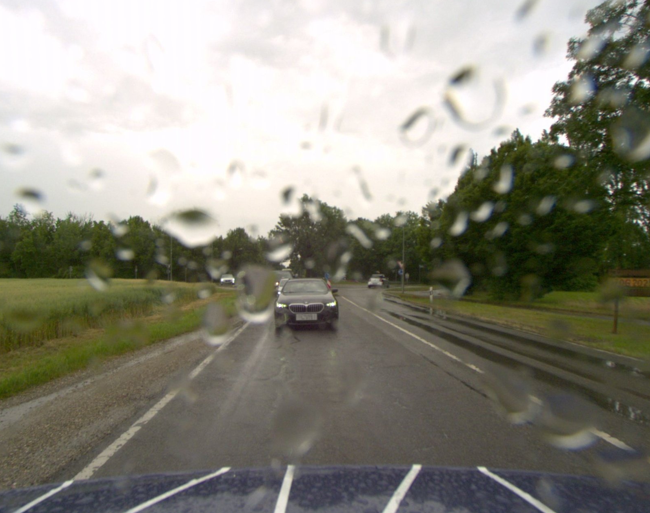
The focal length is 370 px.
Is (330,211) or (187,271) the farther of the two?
(187,271)

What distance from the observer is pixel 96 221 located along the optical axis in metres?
70.4

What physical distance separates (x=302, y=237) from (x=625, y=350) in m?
40.8

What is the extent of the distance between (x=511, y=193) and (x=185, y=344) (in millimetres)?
20961

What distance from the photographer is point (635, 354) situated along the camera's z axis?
8.38m

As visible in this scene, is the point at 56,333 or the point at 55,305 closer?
the point at 56,333

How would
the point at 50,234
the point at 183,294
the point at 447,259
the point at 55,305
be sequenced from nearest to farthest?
the point at 55,305 → the point at 183,294 → the point at 447,259 → the point at 50,234

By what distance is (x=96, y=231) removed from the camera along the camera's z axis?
6562 centimetres

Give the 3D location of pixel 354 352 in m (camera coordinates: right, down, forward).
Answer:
(0.58, 2.04, 7.84)

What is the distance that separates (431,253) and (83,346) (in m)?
27.1

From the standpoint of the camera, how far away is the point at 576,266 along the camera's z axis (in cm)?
2404

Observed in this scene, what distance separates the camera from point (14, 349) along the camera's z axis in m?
8.18

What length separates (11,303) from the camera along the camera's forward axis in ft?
34.8

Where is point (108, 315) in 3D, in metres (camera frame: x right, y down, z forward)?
(-7.81, 2.13, 12.54)

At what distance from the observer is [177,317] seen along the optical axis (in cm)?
1440

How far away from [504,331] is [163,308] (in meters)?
15.2

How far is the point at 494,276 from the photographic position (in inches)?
1011

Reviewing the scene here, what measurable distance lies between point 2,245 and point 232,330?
248 ft

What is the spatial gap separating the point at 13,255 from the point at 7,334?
2785 inches

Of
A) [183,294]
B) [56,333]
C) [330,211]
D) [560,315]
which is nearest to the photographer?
[56,333]

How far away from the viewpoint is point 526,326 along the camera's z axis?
12899mm

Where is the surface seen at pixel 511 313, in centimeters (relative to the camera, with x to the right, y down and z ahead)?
(821, 258, 1724)

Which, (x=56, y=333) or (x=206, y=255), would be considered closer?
(x=56, y=333)
